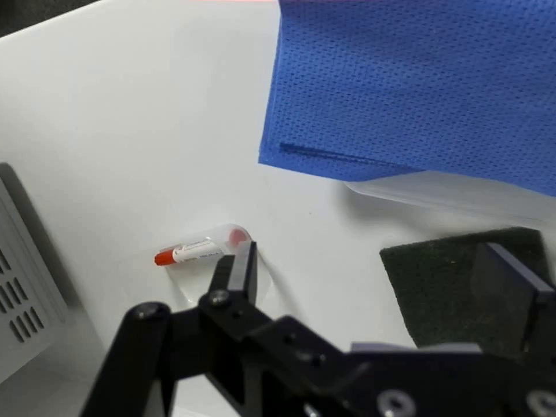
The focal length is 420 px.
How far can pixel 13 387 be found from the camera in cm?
80.2

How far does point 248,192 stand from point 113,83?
17.8 centimetres

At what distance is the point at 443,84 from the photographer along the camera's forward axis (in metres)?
0.232

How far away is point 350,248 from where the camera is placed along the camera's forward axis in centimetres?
38.1

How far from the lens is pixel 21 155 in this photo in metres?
0.557

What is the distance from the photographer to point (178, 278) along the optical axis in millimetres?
515

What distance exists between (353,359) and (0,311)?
2.010 feet

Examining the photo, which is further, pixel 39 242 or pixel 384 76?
pixel 39 242

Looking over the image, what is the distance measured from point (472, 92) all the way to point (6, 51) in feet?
1.661

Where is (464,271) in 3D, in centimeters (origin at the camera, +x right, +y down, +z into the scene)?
(14.7, 5.0, 32.8)

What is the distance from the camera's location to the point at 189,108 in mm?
398

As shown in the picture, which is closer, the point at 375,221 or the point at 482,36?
the point at 482,36

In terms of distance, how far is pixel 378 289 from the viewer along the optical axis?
0.386 meters

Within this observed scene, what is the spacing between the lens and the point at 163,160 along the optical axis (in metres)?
0.442

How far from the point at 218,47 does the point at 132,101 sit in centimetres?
12.2

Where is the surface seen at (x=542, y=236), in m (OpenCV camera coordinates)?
(0.192, 0.020, 0.301)

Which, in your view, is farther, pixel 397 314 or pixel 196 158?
pixel 196 158

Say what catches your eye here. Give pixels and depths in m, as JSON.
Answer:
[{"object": "black fabric", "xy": [449, 293], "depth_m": 0.342}, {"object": "blue cloth", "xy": [442, 93], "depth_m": 0.235}]
